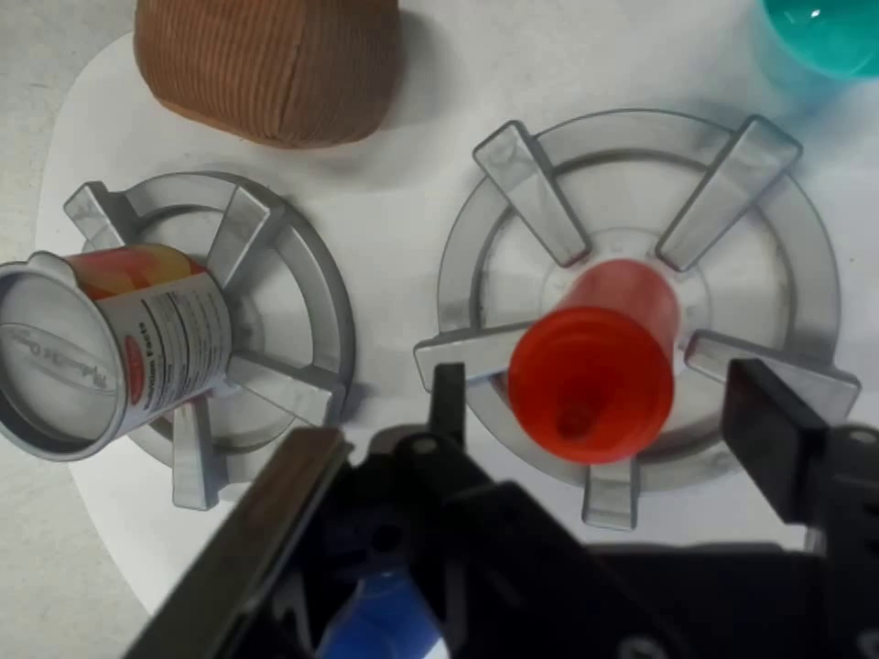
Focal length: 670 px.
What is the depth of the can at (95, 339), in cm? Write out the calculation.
Actual size ≈ 6.0 cm
Edge pixels: (47, 253), (142, 424)
Apparent size = √((142 - 47)² + (424 - 253)²) = 196 px
Depth = focal length · actual size / apparent size = 670 · 6.0 / 196 = 20.5 cm
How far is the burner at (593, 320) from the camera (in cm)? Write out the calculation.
Actual size ≈ 13.9 cm
Edge pixels: (416, 356), (836, 272)
Apparent size = √((836 - 416)² + (356 - 272)²) = 428 px
Depth = focal length · actual size / apparent size = 670 · 13.9 / 428 = 21.8 cm
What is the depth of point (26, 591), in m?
1.041
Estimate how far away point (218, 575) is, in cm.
8.4
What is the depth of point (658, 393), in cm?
14.3
